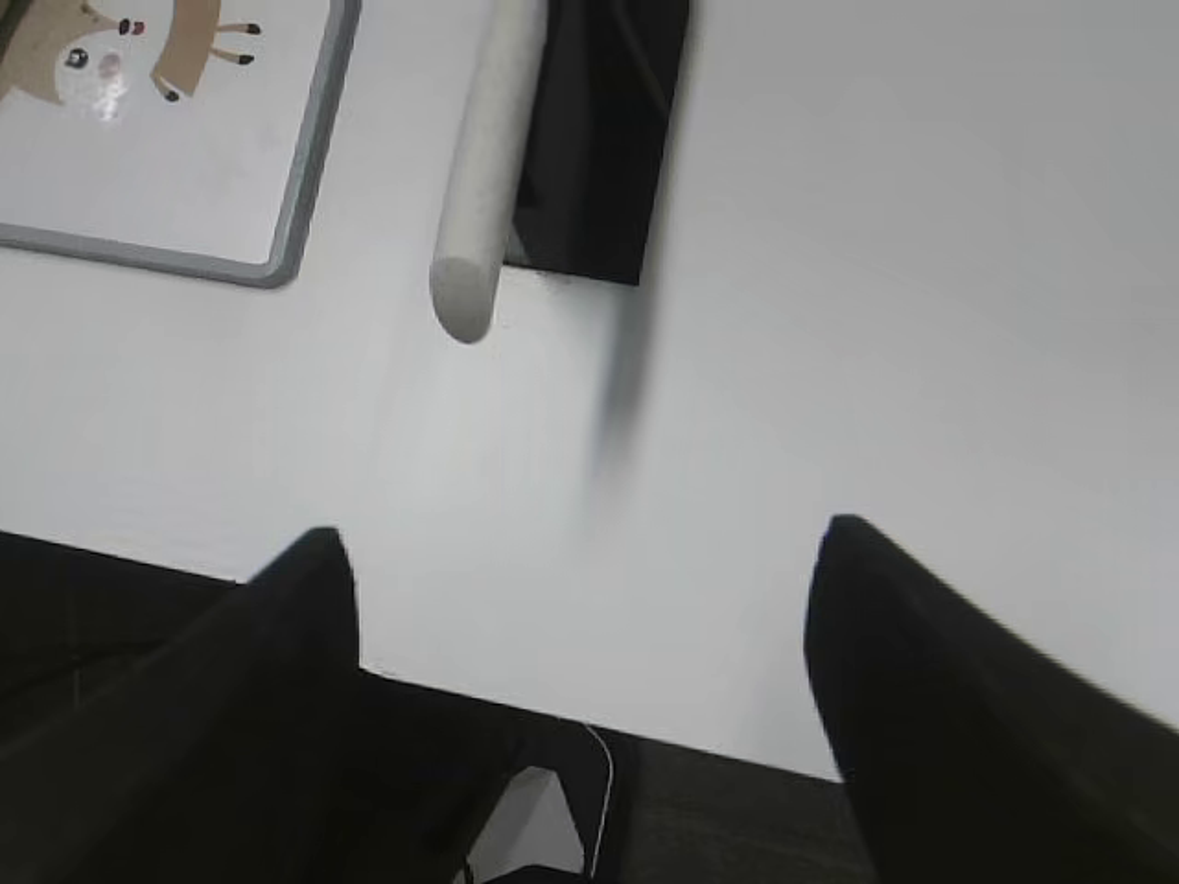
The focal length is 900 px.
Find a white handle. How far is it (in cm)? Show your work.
Pixel: (489, 155)
Endpoints: (453, 160), (520, 174)
Apparent span = √((520 - 453)² + (174 - 160)²) = 68 px
Real span ≈ 2.1 cm
Depth = focal length × real span / apparent span = 900 × 2.1 / 68 = 27.8 cm
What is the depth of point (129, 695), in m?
0.077
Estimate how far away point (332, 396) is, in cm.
41.2
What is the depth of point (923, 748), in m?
0.087
